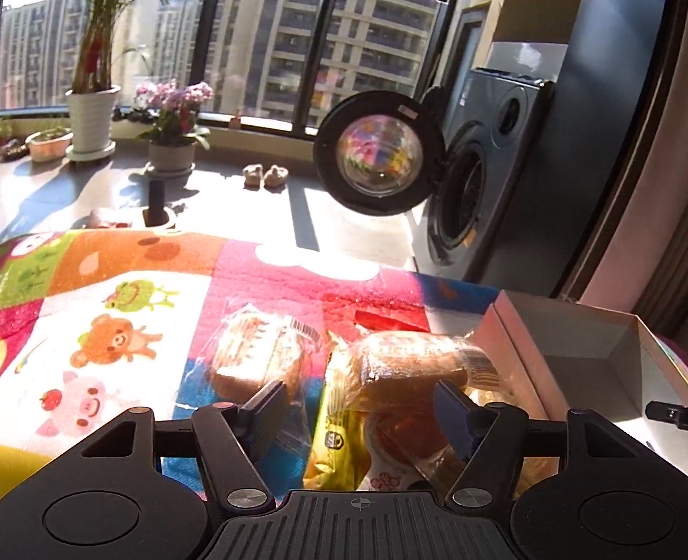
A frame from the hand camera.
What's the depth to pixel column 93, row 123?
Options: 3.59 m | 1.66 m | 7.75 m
1.66 m
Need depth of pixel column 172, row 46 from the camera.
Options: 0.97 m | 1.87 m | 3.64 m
1.87 m
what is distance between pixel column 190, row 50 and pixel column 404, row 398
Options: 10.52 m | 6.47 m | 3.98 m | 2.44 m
2.44 m
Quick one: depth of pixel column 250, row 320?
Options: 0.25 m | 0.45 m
0.25 m
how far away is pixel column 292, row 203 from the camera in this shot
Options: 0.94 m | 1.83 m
1.83 m
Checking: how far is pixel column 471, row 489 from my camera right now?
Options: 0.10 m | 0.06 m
0.06 m
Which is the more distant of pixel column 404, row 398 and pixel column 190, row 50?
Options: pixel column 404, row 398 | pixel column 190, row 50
pixel column 190, row 50
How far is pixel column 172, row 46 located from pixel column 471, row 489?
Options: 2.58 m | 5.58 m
2.58 m
